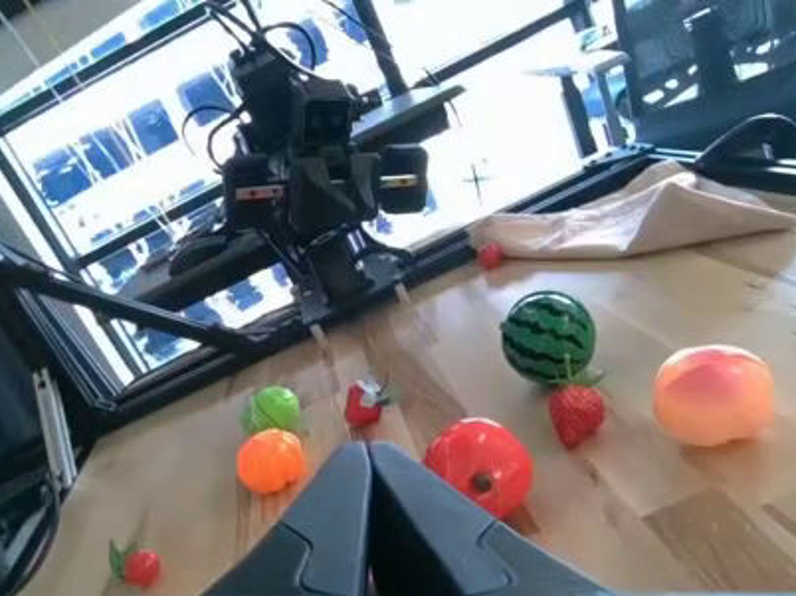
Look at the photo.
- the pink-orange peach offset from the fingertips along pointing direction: 0.196 metres.
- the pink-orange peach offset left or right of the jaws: Right: 0.185 metres.
